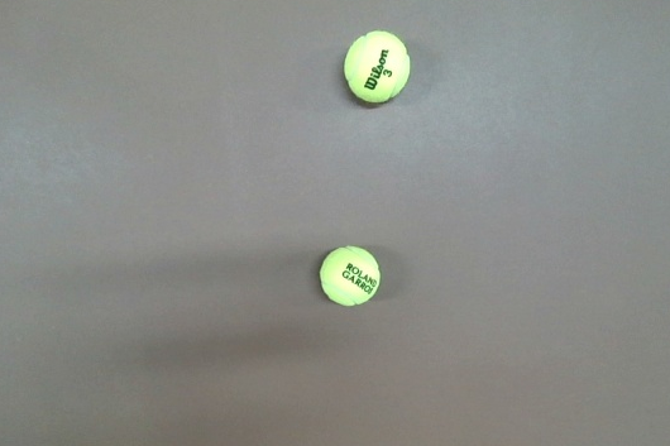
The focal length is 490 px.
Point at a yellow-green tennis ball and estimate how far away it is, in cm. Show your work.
Location: (377, 62)
Edges: (362, 36), (392, 96)
Size in pixels = sqrt((392 - 362)^2 + (96 - 36)^2) = 67 px
Actual size: about 6.5 cm
Depth = focal length * actual size / size in pixels = 490 * 6.5 / 67 = 47.5 cm
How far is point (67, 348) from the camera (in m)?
0.63
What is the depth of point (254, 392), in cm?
63.7
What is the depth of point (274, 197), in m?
0.58
